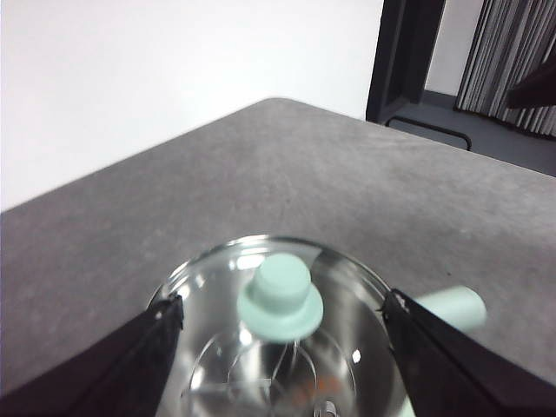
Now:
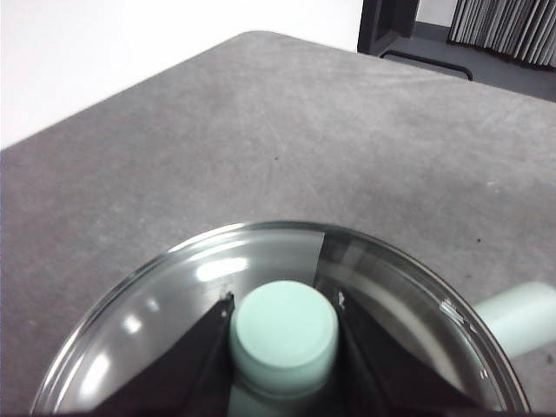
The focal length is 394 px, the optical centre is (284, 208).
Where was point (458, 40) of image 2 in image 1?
[464, 108]
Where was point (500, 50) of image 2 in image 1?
[504, 119]
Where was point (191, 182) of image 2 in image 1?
[218, 216]
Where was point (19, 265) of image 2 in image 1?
[83, 270]
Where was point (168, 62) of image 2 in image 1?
[203, 120]
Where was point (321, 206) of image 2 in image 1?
[321, 240]
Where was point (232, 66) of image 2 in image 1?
[255, 126]
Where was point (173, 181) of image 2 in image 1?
[204, 214]
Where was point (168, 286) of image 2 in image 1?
[215, 265]
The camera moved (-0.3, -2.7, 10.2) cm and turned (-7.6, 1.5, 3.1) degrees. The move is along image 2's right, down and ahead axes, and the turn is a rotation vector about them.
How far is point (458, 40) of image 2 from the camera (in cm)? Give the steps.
In image 1: (464, 108)
Lens distortion: small
With the camera's turn undone = (464, 108) rotated by (7.6, -1.5, -3.1) degrees = (452, 42)
Shift in x = 452 - 458 = -6 px, too small to triangulate
Depth by eye ≈ 288.3 cm
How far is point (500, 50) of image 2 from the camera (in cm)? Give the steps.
In image 1: (504, 119)
Lens distortion: small
With the camera's turn undone = (504, 119) rotated by (7.6, -1.5, -3.1) degrees = (493, 52)
Shift in x = 493 - 500 = -7 px, too small to triangulate
Depth by eye ≈ 271.9 cm
